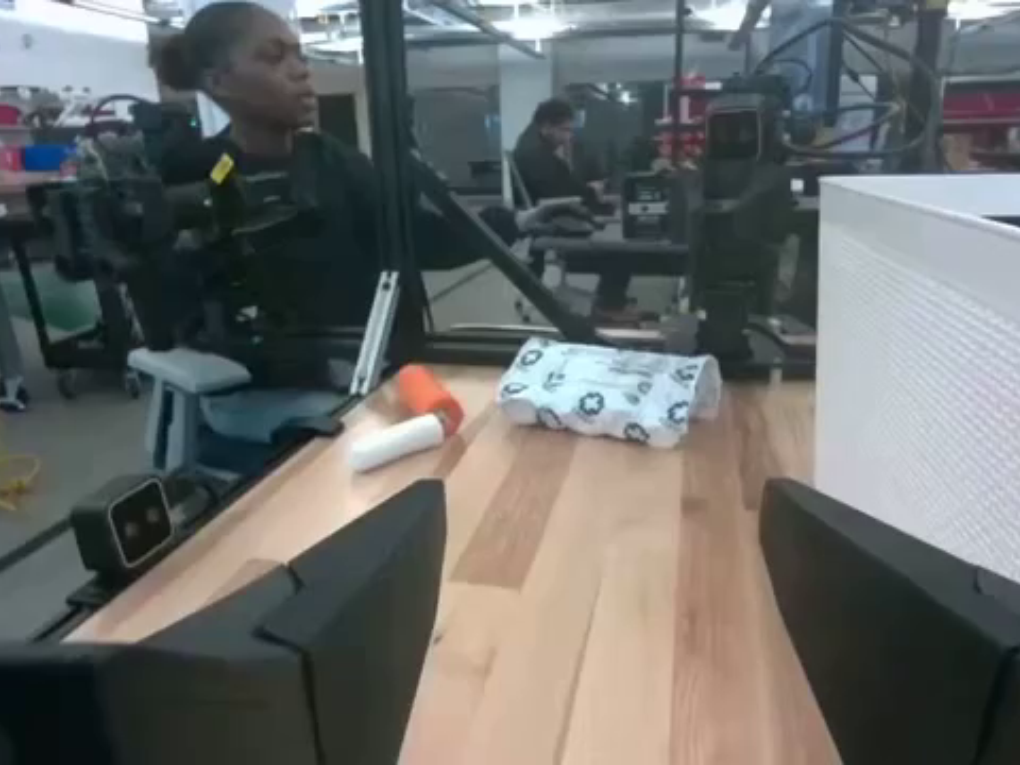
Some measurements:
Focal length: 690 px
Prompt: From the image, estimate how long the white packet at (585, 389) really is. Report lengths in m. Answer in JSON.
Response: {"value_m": 0.202}

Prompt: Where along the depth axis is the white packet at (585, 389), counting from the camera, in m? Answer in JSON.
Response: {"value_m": 0.607}

